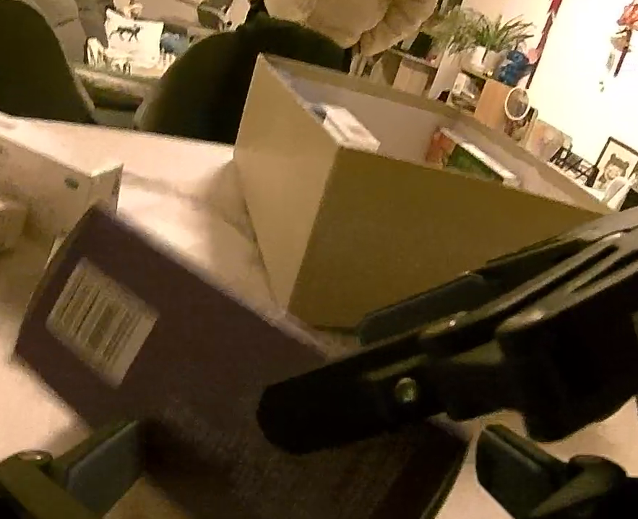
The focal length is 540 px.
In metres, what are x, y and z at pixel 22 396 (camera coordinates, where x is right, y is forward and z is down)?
(-0.132, 0.209, 0.059)

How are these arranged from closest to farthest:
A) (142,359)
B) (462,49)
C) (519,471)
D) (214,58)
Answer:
(519,471) < (142,359) < (214,58) < (462,49)

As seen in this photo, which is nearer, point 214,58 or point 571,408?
point 571,408

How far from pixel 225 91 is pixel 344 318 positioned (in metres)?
0.789

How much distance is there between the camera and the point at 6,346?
23.1 cm

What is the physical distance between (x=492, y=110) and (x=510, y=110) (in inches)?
5.24

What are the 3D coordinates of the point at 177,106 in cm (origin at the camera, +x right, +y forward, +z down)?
(-25.8, 95.0, -28.5)

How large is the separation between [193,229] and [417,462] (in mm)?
299

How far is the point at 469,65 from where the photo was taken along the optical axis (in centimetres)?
364.1

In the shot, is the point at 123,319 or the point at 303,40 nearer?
the point at 123,319

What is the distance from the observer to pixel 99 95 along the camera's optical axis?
1.200m

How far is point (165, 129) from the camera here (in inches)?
36.78

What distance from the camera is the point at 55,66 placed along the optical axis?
88.3 centimetres

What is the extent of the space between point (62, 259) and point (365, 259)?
177 millimetres

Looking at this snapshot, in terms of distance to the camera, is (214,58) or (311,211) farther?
(214,58)

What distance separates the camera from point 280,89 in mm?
401

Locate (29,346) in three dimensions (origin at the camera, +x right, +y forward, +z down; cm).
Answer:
(-10.1, 16.8, 2.9)

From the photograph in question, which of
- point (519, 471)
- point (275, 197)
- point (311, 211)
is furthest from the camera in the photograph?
point (275, 197)

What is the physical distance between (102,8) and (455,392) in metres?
3.121

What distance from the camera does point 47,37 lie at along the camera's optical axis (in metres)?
0.870

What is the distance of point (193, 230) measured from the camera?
0.394 meters

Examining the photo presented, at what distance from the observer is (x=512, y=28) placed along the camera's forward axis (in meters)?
3.522
